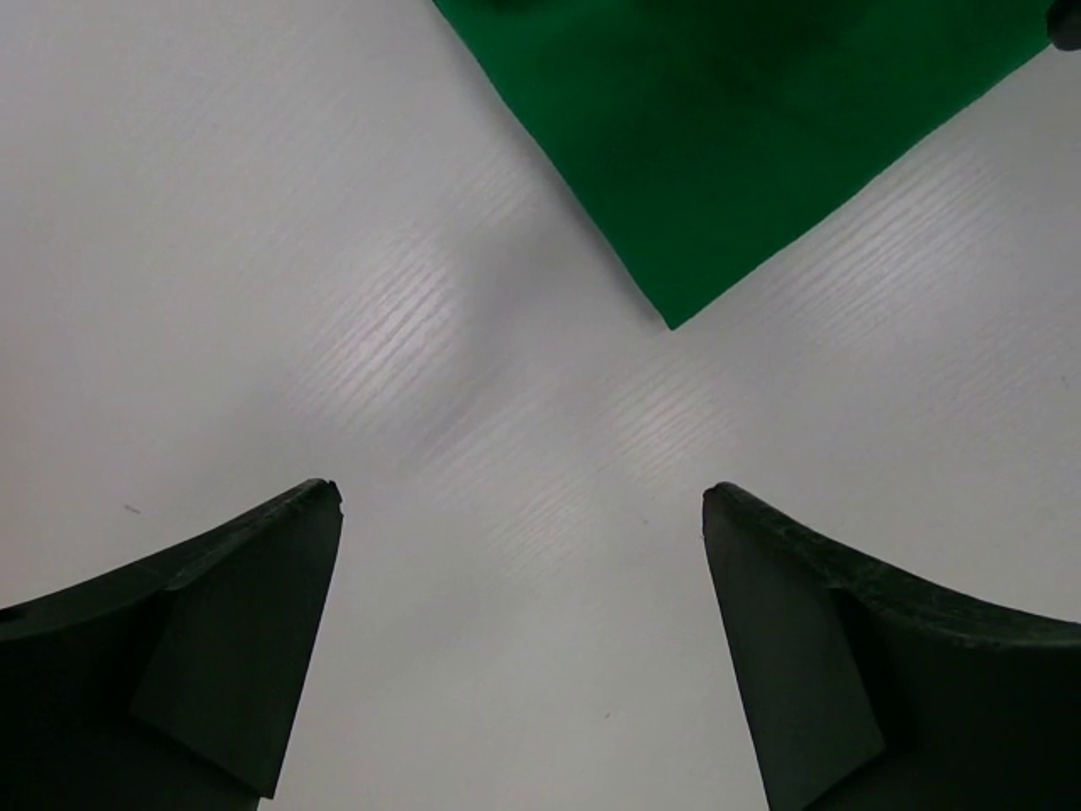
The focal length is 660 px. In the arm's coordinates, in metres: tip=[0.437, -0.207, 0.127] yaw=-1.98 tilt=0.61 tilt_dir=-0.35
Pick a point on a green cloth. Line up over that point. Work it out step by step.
Green cloth: at (706, 127)
Spot straight below the gripper: (542, 377)
Error right in the picture: about 0.054 m
Error up in the picture: about 0.087 m
Picture right, in the arm's axes = (cos(yaw), sin(yaw)) = (cos(-1.98), sin(-1.98)) = (-0.398, -0.917)
Picture up, in the arm's axes = (-sin(yaw), cos(yaw)) = (0.917, -0.398)
Move = error right * picture right + error up * picture up = 0.054 * (-0.398, -0.917) + 0.087 * (0.917, -0.398) = (0.058, -0.084) m
New position = tip + move = (0.437, -0.207) + (0.058, -0.084) = (0.495, -0.291) m
Distance to move = sqrt(0.058^2 + (-0.084)^2) = 0.102 m
Lined up before the move (within 0.02 m)? 0.102 >= 0.02, so no
